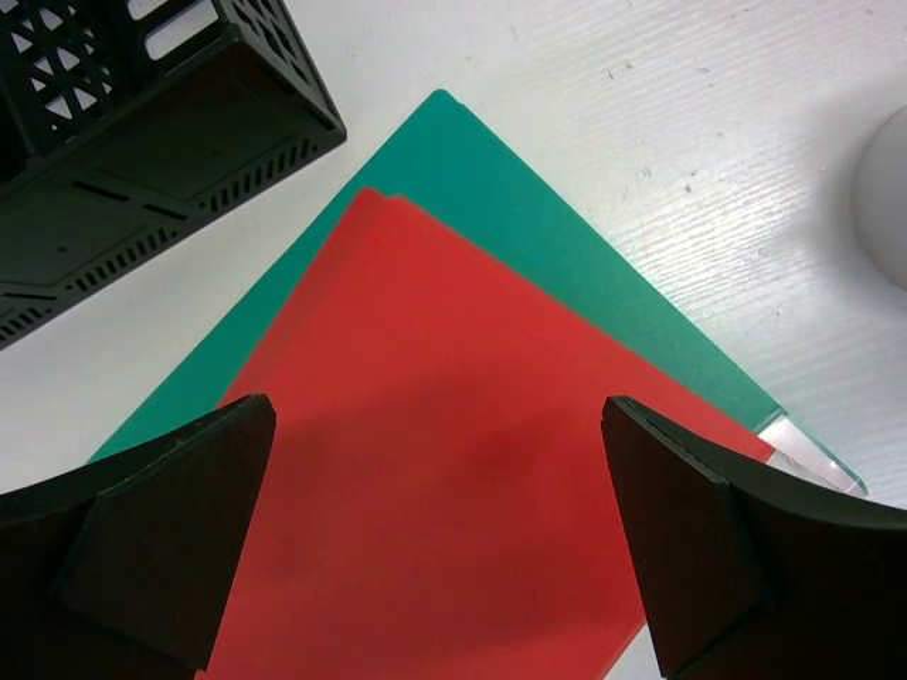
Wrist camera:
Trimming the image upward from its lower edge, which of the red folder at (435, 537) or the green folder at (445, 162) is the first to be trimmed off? The red folder
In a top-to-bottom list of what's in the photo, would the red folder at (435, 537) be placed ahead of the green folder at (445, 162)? No
